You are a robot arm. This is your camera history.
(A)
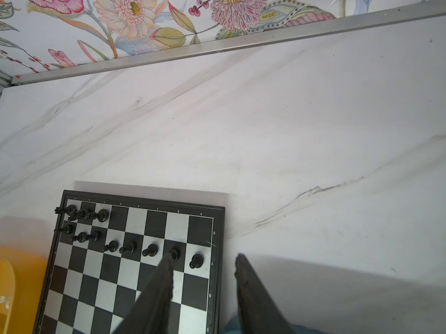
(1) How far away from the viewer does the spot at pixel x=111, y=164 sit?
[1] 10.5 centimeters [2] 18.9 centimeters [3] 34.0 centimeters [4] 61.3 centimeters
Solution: [3] 34.0 centimeters
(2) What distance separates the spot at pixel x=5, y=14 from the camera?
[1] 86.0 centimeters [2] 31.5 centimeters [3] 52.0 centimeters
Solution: [2] 31.5 centimeters
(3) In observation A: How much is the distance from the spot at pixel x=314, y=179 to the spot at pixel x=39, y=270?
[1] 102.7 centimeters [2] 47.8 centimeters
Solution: [2] 47.8 centimeters
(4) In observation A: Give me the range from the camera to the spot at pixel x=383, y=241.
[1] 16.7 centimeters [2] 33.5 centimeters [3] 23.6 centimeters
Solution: [3] 23.6 centimeters
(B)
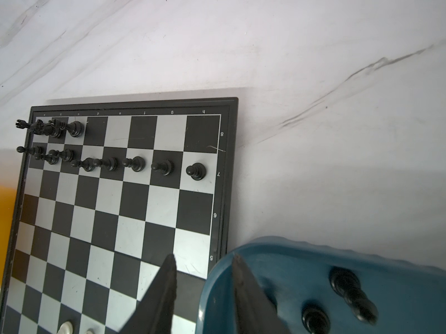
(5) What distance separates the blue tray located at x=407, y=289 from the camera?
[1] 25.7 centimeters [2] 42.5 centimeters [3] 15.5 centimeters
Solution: [3] 15.5 centimeters
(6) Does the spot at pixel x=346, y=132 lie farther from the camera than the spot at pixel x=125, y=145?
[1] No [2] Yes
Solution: [1] No
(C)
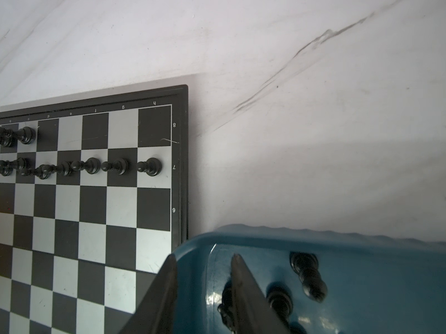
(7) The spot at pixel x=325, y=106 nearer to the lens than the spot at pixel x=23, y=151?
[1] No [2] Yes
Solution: [2] Yes
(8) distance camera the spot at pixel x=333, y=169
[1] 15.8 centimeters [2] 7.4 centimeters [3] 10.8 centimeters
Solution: [1] 15.8 centimeters
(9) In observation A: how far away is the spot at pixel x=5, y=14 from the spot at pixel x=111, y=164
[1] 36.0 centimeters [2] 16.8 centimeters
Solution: [1] 36.0 centimeters
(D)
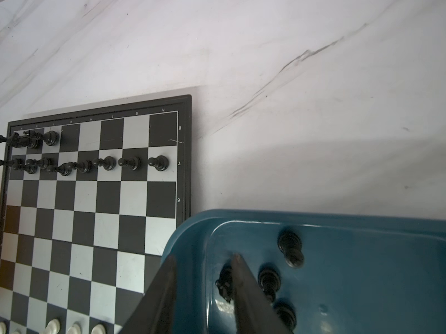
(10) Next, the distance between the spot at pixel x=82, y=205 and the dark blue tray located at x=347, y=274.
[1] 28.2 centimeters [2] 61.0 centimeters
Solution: [1] 28.2 centimeters
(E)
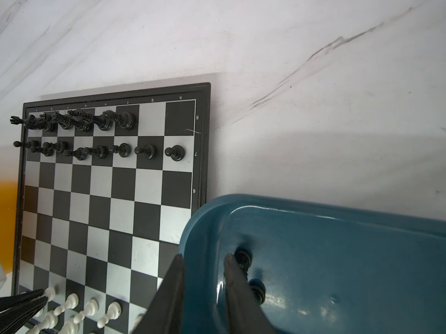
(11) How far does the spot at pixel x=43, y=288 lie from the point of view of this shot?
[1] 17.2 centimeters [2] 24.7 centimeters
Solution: [2] 24.7 centimeters
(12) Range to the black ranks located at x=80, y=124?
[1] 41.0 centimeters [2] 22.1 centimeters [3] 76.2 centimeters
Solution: [2] 22.1 centimeters
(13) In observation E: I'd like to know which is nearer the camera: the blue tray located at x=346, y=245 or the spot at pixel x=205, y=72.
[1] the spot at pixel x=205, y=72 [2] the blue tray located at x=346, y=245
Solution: [2] the blue tray located at x=346, y=245
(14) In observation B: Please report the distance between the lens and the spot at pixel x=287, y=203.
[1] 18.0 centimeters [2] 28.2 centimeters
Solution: [1] 18.0 centimeters
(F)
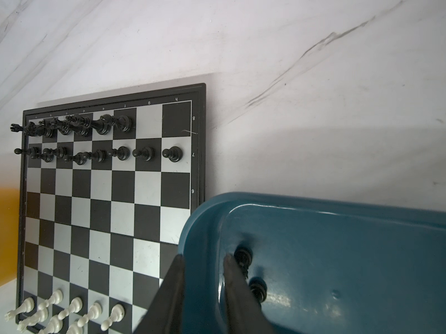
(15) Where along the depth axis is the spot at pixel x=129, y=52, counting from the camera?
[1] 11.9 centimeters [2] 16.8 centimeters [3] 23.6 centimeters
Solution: [3] 23.6 centimeters
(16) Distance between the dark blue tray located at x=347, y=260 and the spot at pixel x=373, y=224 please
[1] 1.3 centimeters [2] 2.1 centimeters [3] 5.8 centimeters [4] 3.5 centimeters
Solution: [4] 3.5 centimeters
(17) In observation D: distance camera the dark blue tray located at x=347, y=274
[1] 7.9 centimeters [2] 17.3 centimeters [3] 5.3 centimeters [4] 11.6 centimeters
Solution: [2] 17.3 centimeters
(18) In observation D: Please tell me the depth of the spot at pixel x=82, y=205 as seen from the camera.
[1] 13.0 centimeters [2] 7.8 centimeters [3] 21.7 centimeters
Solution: [3] 21.7 centimeters
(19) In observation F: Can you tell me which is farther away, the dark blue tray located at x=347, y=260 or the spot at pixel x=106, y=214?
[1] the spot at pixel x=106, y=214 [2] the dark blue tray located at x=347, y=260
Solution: [1] the spot at pixel x=106, y=214
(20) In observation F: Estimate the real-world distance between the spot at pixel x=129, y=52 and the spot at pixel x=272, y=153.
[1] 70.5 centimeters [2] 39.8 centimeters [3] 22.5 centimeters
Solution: [3] 22.5 centimeters
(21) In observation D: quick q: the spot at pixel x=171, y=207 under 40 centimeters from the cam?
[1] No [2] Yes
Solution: [2] Yes
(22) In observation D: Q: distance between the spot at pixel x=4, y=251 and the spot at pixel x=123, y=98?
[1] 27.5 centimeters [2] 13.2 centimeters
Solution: [1] 27.5 centimeters
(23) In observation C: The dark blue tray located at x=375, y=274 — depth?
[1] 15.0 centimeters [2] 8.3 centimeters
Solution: [1] 15.0 centimeters
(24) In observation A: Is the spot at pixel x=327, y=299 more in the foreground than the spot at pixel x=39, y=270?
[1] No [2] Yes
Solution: [2] Yes
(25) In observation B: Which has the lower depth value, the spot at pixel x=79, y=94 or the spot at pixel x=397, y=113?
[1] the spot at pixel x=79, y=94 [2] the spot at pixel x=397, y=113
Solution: [2] the spot at pixel x=397, y=113
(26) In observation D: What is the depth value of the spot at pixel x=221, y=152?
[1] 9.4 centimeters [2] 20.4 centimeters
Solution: [2] 20.4 centimeters
